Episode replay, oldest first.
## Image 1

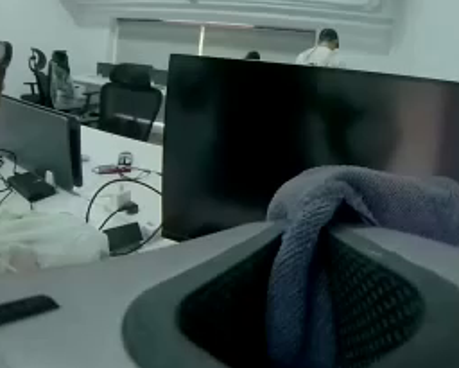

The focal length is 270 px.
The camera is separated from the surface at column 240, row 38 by three hundred twenty-six centimetres.
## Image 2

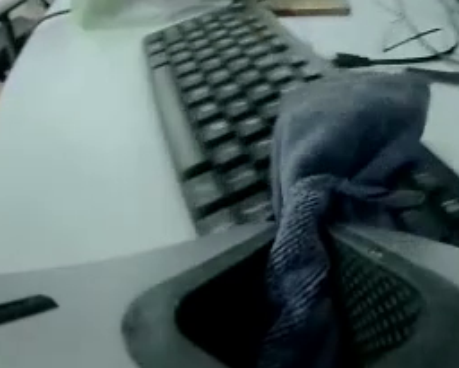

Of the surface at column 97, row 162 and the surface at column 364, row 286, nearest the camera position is the surface at column 364, row 286.
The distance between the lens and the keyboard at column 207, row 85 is nineteen centimetres.
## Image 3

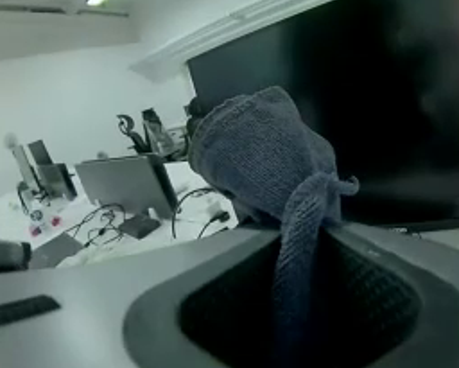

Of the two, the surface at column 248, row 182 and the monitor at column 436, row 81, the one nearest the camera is the surface at column 248, row 182.
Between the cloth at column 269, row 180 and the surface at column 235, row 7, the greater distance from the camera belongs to the surface at column 235, row 7.
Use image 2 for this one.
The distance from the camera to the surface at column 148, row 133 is twenty centimetres.
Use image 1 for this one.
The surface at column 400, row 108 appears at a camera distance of thirty-four centimetres.
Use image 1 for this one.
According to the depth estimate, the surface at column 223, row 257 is nine centimetres from the camera.
